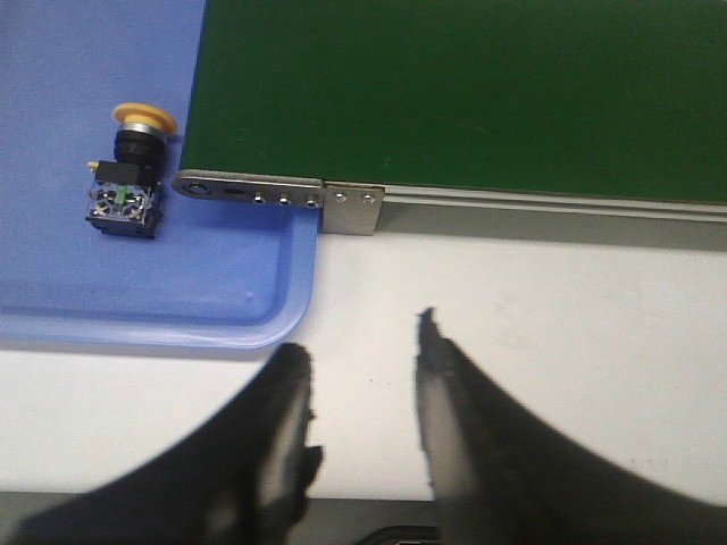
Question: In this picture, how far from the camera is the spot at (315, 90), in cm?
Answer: 31 cm

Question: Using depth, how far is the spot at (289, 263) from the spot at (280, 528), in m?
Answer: 0.26 m

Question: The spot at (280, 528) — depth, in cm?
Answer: 7 cm

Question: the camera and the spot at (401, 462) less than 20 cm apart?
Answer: nope

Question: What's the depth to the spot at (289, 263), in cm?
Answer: 33 cm

